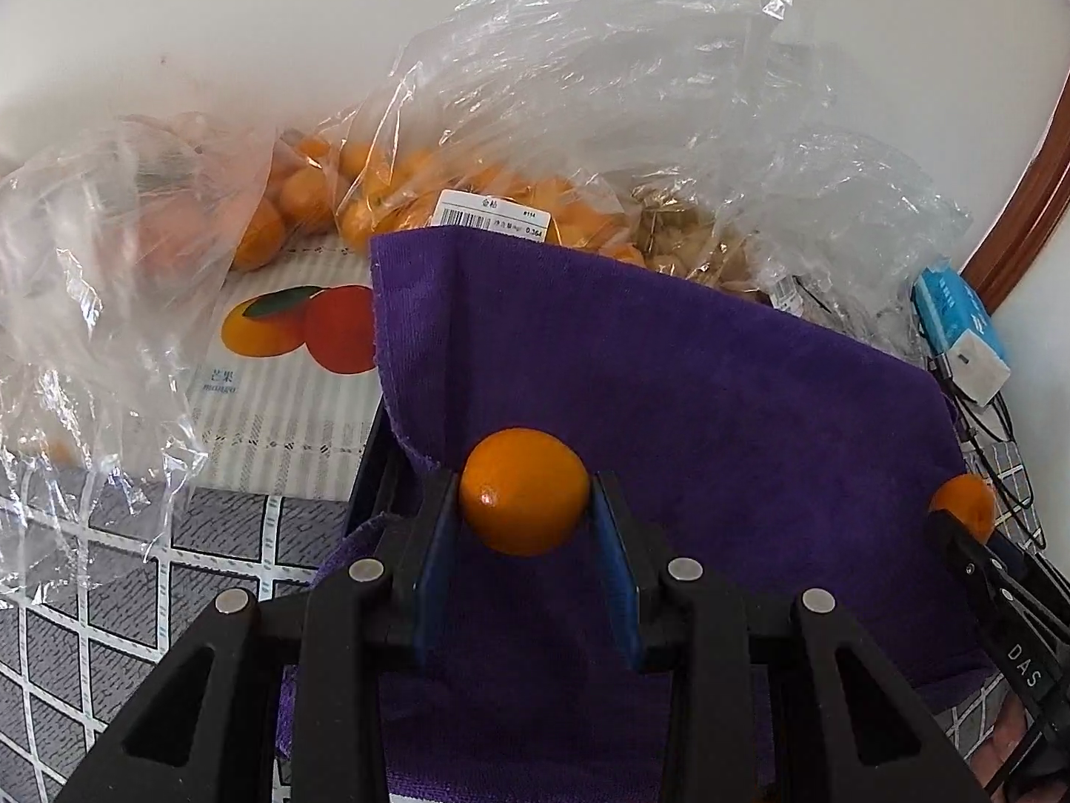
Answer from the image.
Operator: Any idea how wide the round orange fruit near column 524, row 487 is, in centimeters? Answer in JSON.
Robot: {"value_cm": 3.2}
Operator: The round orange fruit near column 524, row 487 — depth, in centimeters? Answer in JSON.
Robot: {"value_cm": 10.7}
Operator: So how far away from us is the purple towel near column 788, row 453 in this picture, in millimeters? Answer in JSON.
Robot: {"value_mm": 197}
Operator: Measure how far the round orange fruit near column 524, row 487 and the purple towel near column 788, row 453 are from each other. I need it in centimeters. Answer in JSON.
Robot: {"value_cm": 16.0}
